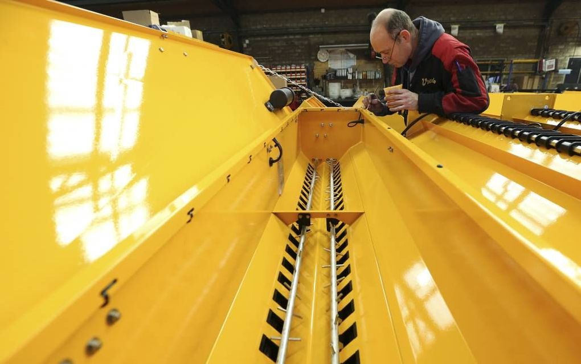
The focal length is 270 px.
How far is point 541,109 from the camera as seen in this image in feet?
7.82

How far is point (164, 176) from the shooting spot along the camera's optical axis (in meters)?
0.69

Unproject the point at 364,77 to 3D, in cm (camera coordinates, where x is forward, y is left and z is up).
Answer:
(844, -230, 323)

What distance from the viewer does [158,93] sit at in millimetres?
907

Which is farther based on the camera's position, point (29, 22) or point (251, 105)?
point (251, 105)

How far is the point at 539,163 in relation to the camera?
2.66 feet

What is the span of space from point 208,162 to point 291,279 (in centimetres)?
61

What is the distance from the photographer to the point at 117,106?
734 mm

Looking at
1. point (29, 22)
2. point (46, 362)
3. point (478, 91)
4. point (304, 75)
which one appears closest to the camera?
point (46, 362)

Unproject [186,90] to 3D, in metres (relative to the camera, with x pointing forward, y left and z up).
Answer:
(1.06, 0.40, 0.35)

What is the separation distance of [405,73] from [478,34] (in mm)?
8407

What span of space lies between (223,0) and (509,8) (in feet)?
27.4

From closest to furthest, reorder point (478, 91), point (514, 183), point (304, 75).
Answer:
1. point (514, 183)
2. point (478, 91)
3. point (304, 75)

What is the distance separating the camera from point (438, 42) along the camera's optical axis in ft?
5.59

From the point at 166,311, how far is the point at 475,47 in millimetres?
10675

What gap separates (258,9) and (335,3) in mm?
2285

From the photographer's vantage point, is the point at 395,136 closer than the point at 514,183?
No

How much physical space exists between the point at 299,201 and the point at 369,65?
26.3ft

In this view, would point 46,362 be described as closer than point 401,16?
Yes

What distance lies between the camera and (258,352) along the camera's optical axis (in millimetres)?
808

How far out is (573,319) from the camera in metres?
0.41

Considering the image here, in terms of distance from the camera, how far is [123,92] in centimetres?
78

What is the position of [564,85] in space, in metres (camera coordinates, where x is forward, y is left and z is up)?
(4.57, -4.60, 1.61)
